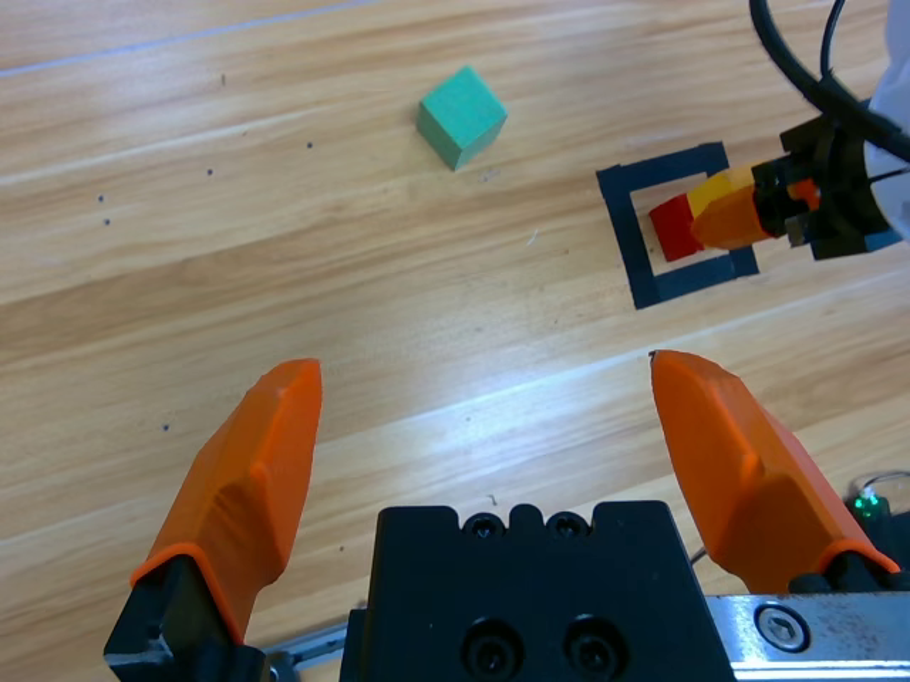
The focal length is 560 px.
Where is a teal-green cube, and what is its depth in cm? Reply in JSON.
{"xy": [462, 117], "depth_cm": 34.7}
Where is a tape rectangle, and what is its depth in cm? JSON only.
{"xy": [633, 235], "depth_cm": 40.1}
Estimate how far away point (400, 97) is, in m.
0.384
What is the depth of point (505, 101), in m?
0.393
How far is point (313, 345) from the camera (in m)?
0.369
